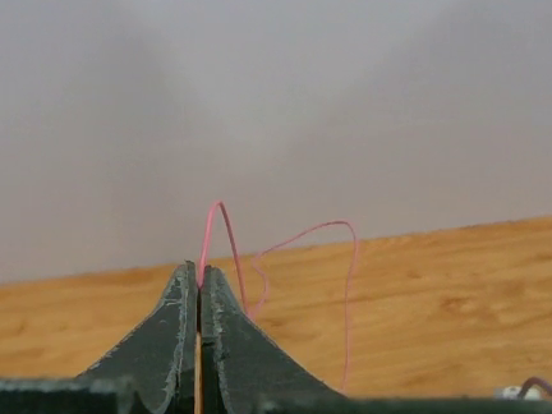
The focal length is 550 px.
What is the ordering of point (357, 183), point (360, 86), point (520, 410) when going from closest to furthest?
point (520, 410), point (360, 86), point (357, 183)

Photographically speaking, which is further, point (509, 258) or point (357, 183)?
point (509, 258)

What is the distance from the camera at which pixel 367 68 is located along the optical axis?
2.359 ft

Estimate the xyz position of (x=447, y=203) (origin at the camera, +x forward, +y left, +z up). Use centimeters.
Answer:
(96.4, -28.2, 0.5)

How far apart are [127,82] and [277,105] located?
0.196 meters

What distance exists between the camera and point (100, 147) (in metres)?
0.673

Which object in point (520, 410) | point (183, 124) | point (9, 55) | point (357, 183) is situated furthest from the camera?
point (357, 183)

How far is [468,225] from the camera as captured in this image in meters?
1.027

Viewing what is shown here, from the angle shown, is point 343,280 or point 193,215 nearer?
point 193,215

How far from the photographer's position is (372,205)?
2.984 feet

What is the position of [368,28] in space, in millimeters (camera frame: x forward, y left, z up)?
(679, -108, 212)

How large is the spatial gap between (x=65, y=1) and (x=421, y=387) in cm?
65.5

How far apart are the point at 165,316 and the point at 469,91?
2.547 feet

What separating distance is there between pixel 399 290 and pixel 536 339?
0.669 ft

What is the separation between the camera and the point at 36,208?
708 mm

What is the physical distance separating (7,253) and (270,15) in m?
0.483

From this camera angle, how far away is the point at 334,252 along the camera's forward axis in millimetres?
934

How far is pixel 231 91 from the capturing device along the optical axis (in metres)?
0.678

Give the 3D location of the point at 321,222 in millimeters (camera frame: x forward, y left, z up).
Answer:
(903, -69, -26)

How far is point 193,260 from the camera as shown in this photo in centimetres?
87.2

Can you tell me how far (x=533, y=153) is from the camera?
0.940 meters

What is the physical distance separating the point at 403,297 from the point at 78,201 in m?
0.513

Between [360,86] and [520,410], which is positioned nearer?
[520,410]
